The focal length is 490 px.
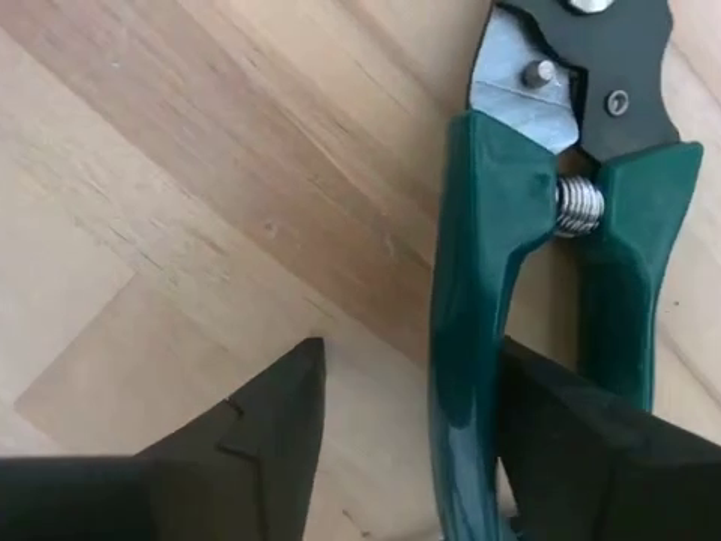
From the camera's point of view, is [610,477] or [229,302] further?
[229,302]

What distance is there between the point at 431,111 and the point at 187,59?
0.044m

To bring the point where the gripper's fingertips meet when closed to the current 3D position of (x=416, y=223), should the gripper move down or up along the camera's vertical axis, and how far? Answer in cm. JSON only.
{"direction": "up", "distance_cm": 2.8}

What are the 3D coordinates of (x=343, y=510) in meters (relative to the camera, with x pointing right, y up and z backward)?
(-0.004, -0.054, -0.110)

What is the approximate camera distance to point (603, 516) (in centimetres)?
6.4

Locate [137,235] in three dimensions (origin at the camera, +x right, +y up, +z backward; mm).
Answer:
(-43, 7, -94)

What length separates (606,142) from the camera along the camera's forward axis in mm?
78

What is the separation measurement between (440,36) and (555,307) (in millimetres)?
57

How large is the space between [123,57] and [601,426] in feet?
0.318

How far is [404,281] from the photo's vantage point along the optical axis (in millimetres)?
97

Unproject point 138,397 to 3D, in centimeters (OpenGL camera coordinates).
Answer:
(-4.6, -2.7, -10.2)

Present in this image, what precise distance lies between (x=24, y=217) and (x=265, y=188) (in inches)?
1.81

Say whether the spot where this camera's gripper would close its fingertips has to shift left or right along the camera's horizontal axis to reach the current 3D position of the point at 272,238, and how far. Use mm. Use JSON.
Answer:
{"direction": "left", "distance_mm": 28}

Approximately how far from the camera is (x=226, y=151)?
3.55 inches

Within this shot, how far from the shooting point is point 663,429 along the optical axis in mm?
66

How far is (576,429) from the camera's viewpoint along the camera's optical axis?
70 mm

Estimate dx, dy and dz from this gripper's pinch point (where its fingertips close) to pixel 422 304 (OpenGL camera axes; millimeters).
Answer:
(2, 13, 10)

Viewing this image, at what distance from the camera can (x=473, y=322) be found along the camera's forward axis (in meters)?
0.076

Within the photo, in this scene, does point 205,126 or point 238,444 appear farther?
point 205,126

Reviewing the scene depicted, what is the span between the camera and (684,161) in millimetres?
78

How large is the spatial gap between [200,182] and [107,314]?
33mm

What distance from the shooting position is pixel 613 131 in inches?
3.04

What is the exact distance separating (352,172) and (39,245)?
6.2cm

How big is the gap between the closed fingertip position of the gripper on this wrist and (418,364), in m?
0.007
